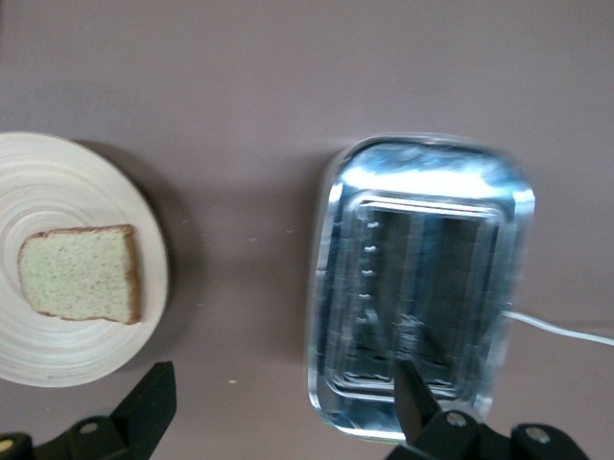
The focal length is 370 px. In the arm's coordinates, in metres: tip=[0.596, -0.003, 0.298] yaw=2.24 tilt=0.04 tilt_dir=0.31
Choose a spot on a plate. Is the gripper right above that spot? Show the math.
Plate: pixel (56, 184)
Going straight down, the gripper lands at: (301, 241)
Offset right in the picture ≈ -0.287 m
Offset up in the picture ≈ 0.076 m
Picture right, in the arm's axes = (cos(yaw), sin(yaw)) = (cos(2.24), sin(2.24)) = (-0.620, 0.784)
Picture up, in the arm's axes = (-sin(yaw), cos(yaw)) = (-0.784, -0.620)
Move = offset right × picture right + offset up × picture up = -0.287 × (-0.620, 0.784) + 0.076 × (-0.784, -0.620) = (0.118, -0.272) m
Target = tip + move = (0.596, -0.003) + (0.118, -0.272) = (0.714, -0.275) m
Length of the move = √(0.118² + (-0.272)²) = 0.296 m
Lined up (within 0.02 m)? 0.296 ≥ 0.02, so no
